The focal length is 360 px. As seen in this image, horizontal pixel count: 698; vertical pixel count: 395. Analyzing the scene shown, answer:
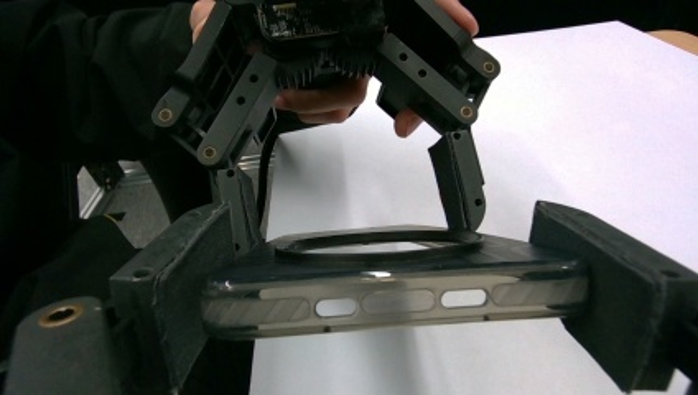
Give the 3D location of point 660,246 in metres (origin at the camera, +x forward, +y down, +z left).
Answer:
(0.229, 0.032, -0.202)

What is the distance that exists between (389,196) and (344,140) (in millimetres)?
93

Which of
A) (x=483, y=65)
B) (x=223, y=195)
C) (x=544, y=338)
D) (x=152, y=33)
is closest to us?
(x=223, y=195)

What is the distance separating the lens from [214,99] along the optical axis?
0.466ft

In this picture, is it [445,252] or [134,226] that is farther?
[134,226]

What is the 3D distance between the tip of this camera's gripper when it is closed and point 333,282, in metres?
0.049

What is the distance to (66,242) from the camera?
0.281 meters

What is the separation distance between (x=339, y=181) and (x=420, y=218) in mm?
78

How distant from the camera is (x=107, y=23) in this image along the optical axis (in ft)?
0.938

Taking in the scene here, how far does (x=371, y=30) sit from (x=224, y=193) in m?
0.085

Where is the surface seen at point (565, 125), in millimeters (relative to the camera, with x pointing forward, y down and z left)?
(342, -68, -209)

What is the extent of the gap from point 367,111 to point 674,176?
0.272m

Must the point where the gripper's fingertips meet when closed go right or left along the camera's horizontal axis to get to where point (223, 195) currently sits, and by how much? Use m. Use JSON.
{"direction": "left", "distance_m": 0.052}

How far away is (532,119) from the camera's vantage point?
0.356 m

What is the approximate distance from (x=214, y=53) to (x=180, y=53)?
0.154m

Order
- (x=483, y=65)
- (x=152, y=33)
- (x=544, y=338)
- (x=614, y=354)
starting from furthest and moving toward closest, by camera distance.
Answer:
(x=152, y=33), (x=544, y=338), (x=483, y=65), (x=614, y=354)

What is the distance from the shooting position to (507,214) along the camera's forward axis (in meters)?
0.261

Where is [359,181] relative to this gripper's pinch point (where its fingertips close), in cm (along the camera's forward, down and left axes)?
(19.1, -1.9, -0.1)

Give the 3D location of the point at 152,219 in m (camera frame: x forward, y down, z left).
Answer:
(1.299, 0.083, 0.715)

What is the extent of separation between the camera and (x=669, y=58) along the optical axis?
43.3 centimetres

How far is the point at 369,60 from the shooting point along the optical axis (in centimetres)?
14.8

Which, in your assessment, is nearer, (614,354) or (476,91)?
(614,354)

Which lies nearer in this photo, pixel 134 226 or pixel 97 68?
pixel 97 68

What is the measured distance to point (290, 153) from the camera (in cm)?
34.4

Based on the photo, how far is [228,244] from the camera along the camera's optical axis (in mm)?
92

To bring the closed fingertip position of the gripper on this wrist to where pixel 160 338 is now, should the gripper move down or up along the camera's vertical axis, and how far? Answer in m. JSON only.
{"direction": "down", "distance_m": 0.018}
